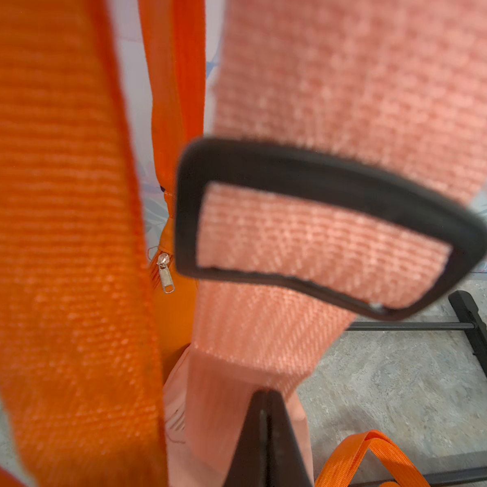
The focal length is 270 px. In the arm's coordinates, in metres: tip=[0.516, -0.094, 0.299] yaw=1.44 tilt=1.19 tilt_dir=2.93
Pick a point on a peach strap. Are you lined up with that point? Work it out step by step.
Peach strap: at (347, 82)
Going straight down, the gripper lands at: (216, 467)
Gap right in the image ≈ -0.005 m (measured parallel to the ground, though from here the point appears right of the landing spot)
Gap up in the image ≈ 0.025 m
Image right, in the arm's axes = (cos(yaw), sin(yaw)) = (cos(1.44), sin(1.44)) = (0.130, 0.991)
Image up, in the arm's axes = (-sin(yaw), cos(yaw)) = (-0.991, 0.130)
Move = gap right × image right + gap up × image up = -0.005 × (0.130, 0.991) + 0.025 × (-0.991, 0.130) = (-0.025, -0.002) m
Target = tip + move = (0.516, -0.094) + (-0.025, -0.002) = (0.491, -0.096) m
Distance to move = √((-0.025)² + (-0.002)²) = 0.025 m
Lined up (within 0.02 m)? 0.025 ≥ 0.02, so no
